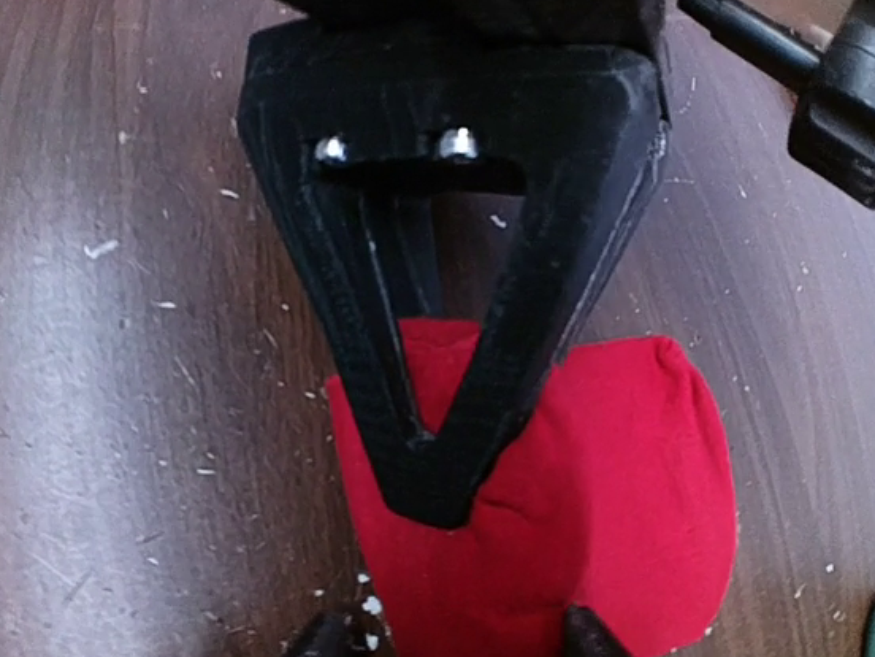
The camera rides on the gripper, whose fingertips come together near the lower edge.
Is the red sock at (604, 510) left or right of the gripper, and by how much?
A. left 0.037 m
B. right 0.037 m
B.
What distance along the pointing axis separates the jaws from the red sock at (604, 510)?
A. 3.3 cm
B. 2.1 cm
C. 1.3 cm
A.
